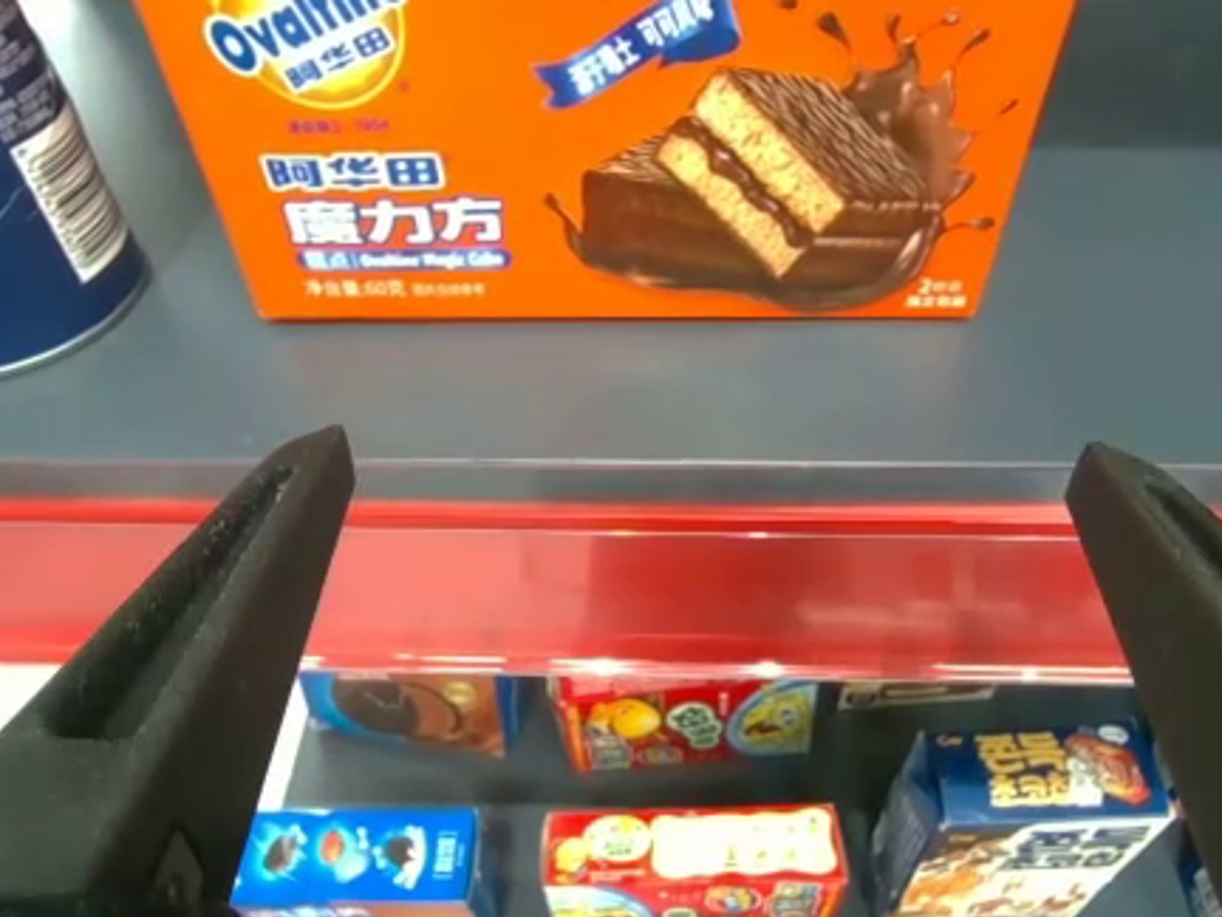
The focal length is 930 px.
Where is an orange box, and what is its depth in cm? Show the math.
Location: (538, 157)
Edge pixels: (199, 159), (1022, 159)
Size in pixels = 1022 − 199 = 823 px
Actual size ≈ 18.2 cm
Depth = focal length × actual size ÷ size in pixels = 930 × 18.2 ÷ 823 = 20.6 cm
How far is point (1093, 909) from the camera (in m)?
0.538
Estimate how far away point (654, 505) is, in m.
0.194
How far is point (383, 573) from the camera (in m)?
0.197
